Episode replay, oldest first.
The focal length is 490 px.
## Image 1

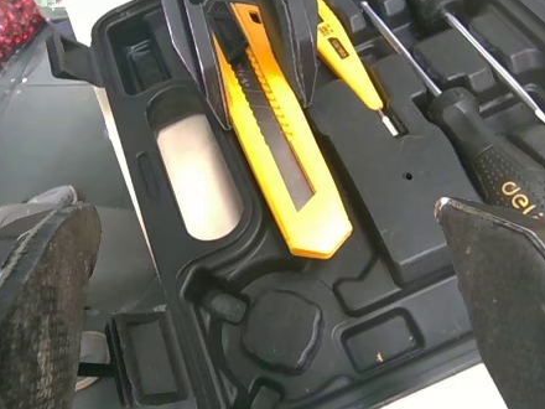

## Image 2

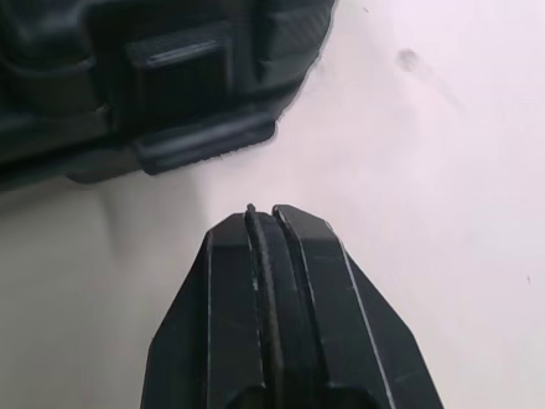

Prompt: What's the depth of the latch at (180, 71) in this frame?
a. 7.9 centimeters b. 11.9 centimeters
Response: a

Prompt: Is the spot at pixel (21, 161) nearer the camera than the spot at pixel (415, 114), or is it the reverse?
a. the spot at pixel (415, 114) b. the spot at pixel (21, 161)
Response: b

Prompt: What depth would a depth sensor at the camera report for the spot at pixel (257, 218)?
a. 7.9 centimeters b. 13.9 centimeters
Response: a

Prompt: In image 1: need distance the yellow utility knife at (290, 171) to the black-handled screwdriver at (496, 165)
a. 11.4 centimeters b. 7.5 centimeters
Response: b

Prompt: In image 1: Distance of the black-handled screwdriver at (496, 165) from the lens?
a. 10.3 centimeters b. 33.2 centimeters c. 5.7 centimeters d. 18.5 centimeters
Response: d

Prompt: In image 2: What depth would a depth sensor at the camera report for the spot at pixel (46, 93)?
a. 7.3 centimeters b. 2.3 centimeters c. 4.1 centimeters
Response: a

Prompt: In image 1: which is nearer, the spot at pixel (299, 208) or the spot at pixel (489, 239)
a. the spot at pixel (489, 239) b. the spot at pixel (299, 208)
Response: a

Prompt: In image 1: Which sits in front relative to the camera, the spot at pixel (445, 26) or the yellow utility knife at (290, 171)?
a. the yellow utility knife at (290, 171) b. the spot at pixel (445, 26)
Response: a

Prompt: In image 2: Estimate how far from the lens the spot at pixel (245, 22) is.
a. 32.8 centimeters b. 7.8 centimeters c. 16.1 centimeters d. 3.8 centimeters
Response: b

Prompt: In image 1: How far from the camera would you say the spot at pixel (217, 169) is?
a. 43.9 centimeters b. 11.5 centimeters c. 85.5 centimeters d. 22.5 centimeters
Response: d

